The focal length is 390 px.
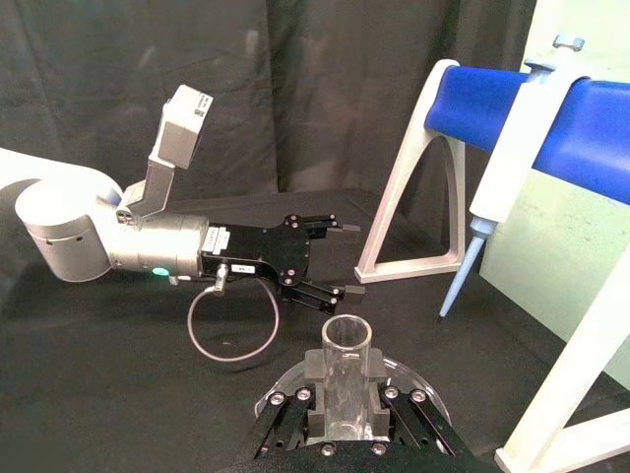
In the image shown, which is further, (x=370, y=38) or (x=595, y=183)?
(x=370, y=38)

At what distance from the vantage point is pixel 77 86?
628 millimetres

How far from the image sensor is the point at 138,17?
60.2 cm

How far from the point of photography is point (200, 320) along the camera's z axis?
43.5 centimetres

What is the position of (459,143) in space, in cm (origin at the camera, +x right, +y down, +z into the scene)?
(17.4, -11.3, 46.5)

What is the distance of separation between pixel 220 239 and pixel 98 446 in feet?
0.621

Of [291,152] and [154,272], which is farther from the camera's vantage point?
[291,152]

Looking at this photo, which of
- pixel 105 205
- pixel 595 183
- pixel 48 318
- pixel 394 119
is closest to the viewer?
pixel 595 183

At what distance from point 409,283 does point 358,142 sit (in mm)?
388

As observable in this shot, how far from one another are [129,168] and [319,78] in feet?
1.286

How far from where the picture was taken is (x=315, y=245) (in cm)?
60.5

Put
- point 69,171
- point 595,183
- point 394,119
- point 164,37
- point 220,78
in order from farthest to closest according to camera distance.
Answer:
point 394,119, point 220,78, point 164,37, point 69,171, point 595,183

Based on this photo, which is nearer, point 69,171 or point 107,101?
point 69,171

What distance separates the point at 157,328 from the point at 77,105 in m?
0.447

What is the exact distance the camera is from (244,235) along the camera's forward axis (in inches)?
14.32

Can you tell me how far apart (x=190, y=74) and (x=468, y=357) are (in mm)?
603

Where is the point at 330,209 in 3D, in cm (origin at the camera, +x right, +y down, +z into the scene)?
(3.1, -5.3, 74.4)

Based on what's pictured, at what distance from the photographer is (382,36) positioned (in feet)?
2.359

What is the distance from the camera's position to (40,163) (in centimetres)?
36.1

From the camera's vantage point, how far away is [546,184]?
29.75 inches

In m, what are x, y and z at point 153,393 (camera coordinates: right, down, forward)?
(-0.145, 0.141, 0.347)

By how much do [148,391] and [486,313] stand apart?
386 millimetres

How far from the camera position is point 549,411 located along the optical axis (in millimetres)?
263
